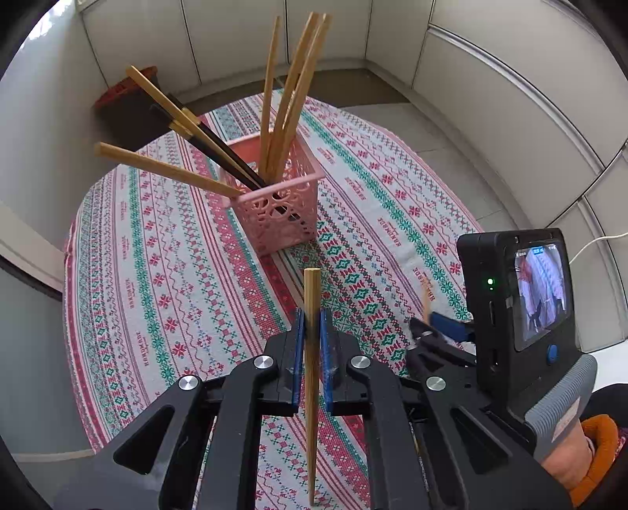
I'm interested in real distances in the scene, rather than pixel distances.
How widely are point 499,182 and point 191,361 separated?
0.920 meters

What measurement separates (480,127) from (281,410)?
89.2 centimetres

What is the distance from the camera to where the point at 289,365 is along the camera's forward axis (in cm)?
7.7

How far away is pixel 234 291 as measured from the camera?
243 millimetres

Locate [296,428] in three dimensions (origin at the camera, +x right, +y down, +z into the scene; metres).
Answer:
(-0.017, 0.162, 0.186)

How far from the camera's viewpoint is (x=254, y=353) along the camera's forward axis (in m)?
0.217

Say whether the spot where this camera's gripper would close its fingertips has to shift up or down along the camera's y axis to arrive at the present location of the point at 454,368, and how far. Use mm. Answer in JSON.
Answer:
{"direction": "down", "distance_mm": 35}

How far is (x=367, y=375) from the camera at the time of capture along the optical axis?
2.65 inches

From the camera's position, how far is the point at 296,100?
0.585 feet

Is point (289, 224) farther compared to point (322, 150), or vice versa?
point (322, 150)

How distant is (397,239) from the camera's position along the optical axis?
270 mm

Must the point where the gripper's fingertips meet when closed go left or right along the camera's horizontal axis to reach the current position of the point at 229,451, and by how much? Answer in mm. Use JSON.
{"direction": "left", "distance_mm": 18}

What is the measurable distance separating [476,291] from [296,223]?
0.167 metres

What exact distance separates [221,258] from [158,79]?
1039mm

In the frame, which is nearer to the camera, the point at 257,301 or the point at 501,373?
the point at 501,373

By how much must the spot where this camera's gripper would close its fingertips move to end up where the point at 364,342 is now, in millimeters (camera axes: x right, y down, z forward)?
(50, 49, 92)

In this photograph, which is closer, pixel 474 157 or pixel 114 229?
pixel 114 229

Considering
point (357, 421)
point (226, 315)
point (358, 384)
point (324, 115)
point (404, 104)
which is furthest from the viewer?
point (404, 104)

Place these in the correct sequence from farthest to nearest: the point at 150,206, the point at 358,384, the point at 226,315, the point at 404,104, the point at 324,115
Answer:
1. the point at 404,104
2. the point at 324,115
3. the point at 150,206
4. the point at 226,315
5. the point at 358,384

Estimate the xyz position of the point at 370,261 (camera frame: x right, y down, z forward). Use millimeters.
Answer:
(61, 6, 258)

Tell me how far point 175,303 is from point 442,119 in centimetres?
101.9

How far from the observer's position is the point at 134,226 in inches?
10.88

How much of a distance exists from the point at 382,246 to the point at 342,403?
22.4 cm

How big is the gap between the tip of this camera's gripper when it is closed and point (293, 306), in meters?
0.110

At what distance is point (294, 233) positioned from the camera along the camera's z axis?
0.795 ft

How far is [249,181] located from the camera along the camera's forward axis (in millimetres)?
199

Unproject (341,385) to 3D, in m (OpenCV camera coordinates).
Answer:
(0.009, 0.040, 0.067)
